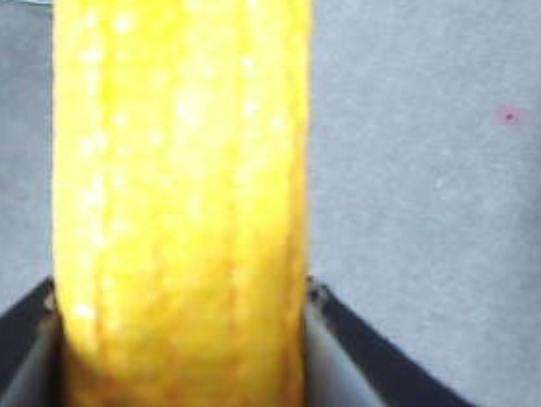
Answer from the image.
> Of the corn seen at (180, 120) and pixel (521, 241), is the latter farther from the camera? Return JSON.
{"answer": true}
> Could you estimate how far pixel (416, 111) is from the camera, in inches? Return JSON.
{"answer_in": 15.7}
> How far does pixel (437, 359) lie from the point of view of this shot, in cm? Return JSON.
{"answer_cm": 36.5}
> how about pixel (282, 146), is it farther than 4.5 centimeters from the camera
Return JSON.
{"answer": true}
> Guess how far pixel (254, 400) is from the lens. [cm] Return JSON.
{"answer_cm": 11.3}
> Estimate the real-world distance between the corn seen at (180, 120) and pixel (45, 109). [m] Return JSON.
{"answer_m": 0.332}
